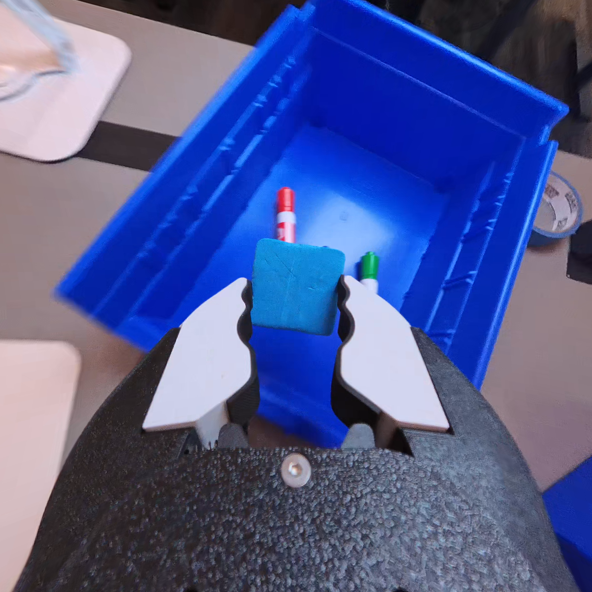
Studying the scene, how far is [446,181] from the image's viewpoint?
0.27 meters

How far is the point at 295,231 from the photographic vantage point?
251mm

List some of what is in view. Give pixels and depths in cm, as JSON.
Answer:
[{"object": "bin", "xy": [400, 105], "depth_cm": 22.7}, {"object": "table", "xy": [48, 224], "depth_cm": 23.0}, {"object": "eraser", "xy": [296, 289], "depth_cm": 13.5}, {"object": "red marker", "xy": [285, 211], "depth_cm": 23.5}, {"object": "green marker", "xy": [369, 267], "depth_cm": 23.2}]

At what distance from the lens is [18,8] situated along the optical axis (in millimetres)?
205

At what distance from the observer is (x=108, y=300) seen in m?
0.15

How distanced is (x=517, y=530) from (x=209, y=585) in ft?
0.18

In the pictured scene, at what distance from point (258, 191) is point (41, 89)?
0.804 ft

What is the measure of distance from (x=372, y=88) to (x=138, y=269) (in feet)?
0.82

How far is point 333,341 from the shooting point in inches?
9.12

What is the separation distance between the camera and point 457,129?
222 millimetres

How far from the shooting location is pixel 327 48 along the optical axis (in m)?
0.21

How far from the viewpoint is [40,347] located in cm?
20.6

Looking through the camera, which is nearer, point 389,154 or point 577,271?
point 389,154

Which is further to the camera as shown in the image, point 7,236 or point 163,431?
point 7,236

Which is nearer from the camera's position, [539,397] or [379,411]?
[379,411]

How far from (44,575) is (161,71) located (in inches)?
15.58

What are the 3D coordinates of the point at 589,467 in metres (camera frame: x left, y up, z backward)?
(-0.295, -0.172, -0.249)

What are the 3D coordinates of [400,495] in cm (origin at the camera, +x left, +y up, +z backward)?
(-1.9, -3.7, -4.6)
